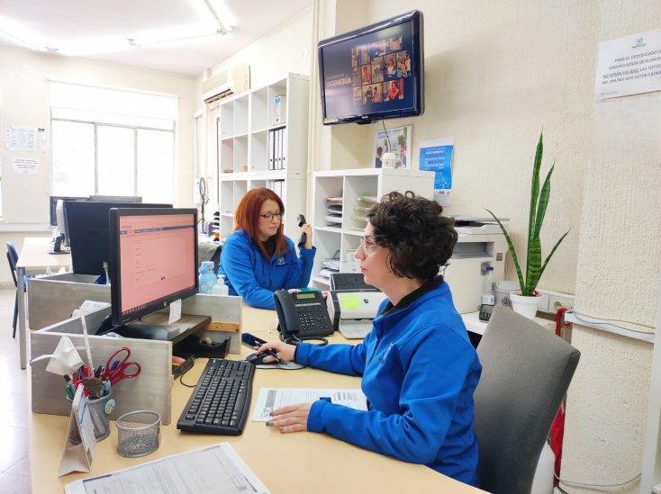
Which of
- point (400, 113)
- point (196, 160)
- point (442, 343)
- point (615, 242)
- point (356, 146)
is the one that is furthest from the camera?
point (196, 160)

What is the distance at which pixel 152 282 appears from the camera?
54.4 inches

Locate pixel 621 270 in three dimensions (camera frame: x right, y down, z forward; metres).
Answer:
(1.04, 0.08, 1.64)

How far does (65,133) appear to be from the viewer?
6.28 m

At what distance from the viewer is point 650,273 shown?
1565 mm

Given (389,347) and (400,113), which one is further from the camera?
(400,113)

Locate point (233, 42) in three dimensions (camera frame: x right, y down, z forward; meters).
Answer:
(-1.12, -2.37, 5.33)

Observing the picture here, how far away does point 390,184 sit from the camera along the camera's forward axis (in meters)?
2.59

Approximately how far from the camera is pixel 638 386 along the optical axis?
5.31 ft

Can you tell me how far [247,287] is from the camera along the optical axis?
2.38 m

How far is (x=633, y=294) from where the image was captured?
162 cm

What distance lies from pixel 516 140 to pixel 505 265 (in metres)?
0.67

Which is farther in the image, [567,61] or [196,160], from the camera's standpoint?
[196,160]

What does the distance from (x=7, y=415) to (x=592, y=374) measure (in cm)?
310

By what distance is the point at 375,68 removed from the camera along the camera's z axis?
9.45 feet

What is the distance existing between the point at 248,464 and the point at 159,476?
0.57 feet

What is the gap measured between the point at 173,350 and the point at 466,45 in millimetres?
2341

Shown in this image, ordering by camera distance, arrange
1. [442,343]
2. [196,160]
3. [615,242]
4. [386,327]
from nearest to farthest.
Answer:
1. [442,343]
2. [386,327]
3. [615,242]
4. [196,160]

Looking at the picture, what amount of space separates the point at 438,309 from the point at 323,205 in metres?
2.26

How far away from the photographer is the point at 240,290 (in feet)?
7.82

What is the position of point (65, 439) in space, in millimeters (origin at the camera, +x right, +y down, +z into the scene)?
(-596, 433, 1031)

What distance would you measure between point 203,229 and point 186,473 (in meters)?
5.06

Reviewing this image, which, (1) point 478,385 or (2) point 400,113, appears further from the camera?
(2) point 400,113
